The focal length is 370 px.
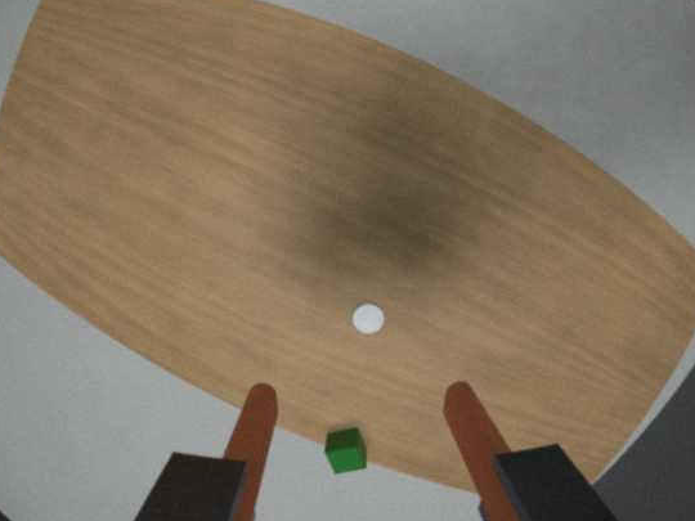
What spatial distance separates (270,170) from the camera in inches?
9.07

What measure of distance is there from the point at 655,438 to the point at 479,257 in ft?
5.583

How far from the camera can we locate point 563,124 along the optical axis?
0.214 meters

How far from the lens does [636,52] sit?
19.6cm

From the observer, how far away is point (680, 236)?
0.732ft

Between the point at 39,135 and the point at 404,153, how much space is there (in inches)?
11.82

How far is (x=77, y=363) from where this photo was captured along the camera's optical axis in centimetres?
27.3

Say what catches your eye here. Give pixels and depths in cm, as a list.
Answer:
- cube (345, 450): 24.4 cm
- coin (368, 318): 24.6 cm

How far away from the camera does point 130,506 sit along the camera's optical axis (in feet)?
1.029

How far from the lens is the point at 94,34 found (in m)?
0.211

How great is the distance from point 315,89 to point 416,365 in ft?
0.647

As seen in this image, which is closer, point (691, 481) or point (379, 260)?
point (379, 260)

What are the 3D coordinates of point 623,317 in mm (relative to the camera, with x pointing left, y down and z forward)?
(-219, 45, 240)

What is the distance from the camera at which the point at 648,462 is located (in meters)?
1.132

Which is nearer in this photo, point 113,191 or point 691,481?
point 113,191

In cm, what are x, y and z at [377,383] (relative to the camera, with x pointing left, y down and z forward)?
(-2.2, 8.9, 25.8)

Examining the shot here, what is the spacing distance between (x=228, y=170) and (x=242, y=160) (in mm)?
12
